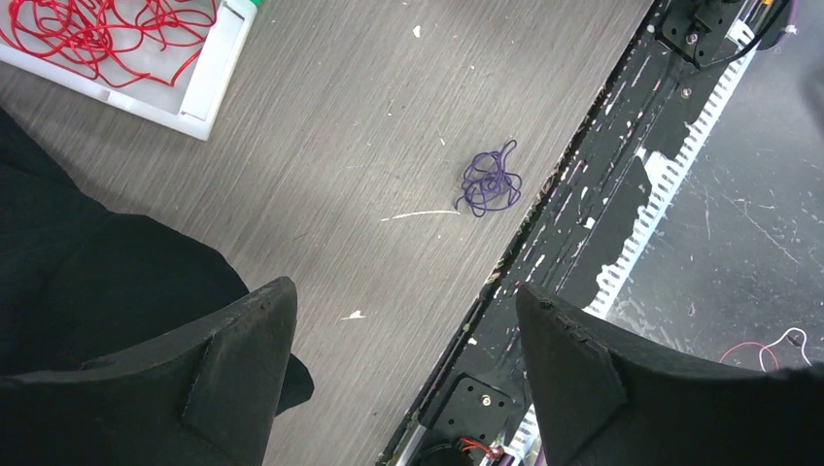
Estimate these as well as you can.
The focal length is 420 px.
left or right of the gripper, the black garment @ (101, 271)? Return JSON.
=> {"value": "left"}
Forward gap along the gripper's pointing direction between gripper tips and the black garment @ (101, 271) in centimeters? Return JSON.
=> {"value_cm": 4.9}
